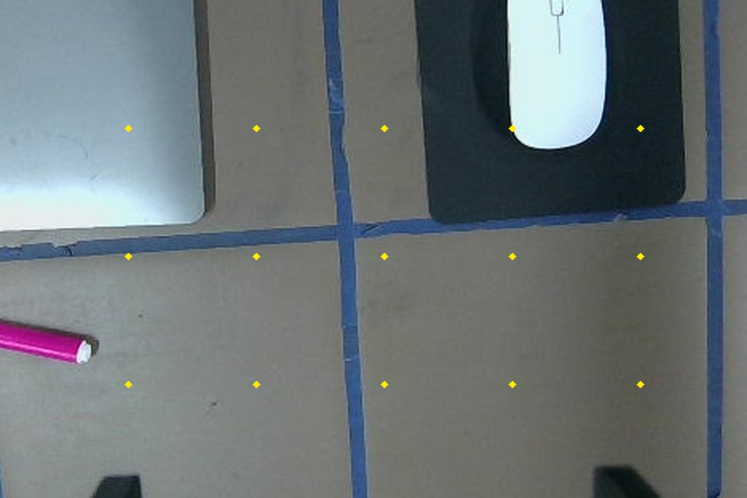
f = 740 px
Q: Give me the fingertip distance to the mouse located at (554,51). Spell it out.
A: thirty-five centimetres
